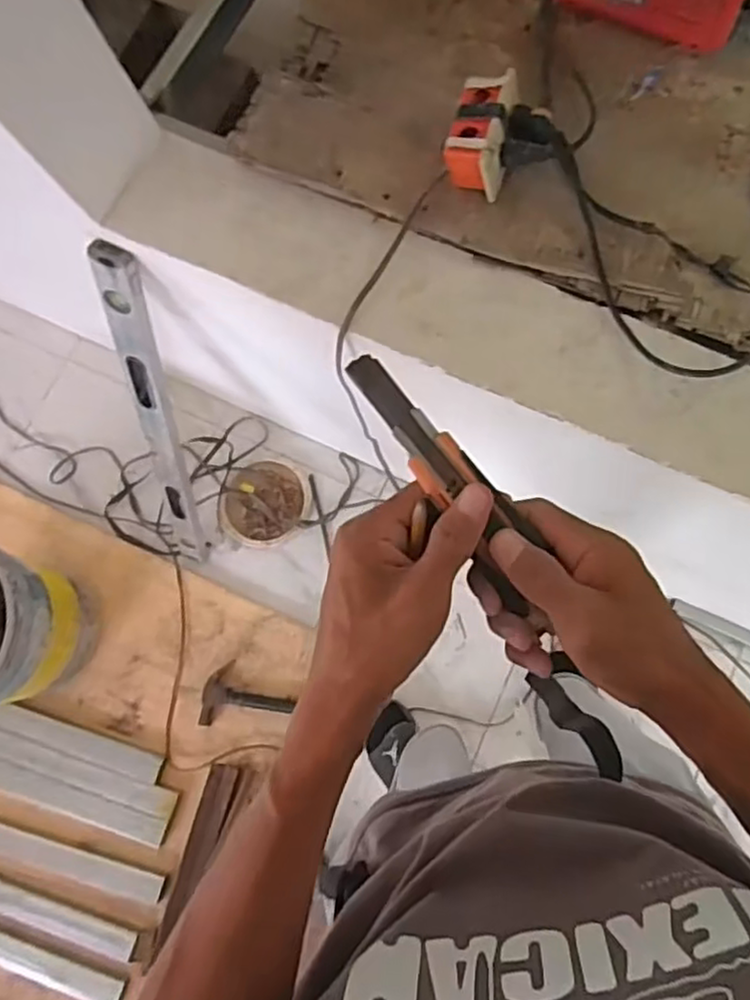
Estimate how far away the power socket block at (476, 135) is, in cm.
74.3
